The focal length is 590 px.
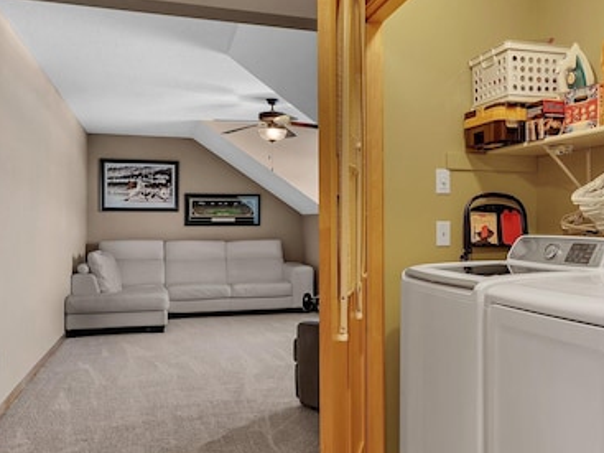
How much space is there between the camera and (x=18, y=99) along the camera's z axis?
4084mm

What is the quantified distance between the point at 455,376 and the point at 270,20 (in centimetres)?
165

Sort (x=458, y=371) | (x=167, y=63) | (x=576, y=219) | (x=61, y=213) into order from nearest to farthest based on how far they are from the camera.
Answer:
(x=458, y=371)
(x=576, y=219)
(x=167, y=63)
(x=61, y=213)

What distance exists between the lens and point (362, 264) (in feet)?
7.74

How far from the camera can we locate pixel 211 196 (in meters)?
8.29

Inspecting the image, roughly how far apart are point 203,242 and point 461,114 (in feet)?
19.0

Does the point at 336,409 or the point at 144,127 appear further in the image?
the point at 144,127

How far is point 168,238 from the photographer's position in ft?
26.9

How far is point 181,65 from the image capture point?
460 cm

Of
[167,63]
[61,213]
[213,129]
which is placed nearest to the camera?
[167,63]

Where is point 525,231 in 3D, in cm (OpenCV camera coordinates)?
(103, 2, 264)

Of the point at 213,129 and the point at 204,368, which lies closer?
the point at 204,368

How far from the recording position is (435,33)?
101 inches

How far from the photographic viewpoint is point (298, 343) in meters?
3.58

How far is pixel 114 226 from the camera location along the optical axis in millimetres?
7984

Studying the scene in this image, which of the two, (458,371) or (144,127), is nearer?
(458,371)

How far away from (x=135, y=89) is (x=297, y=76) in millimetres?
2005

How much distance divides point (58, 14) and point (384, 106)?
87.0 inches

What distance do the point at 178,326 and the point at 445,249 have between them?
4.62 metres

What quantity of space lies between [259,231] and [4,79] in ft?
16.3

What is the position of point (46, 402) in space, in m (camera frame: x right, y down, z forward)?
(-1.57, 1.09, 3.84)

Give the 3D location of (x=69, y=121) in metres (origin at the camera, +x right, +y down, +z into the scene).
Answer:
(-2.39, -1.10, 6.33)

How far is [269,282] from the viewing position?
7.74 meters
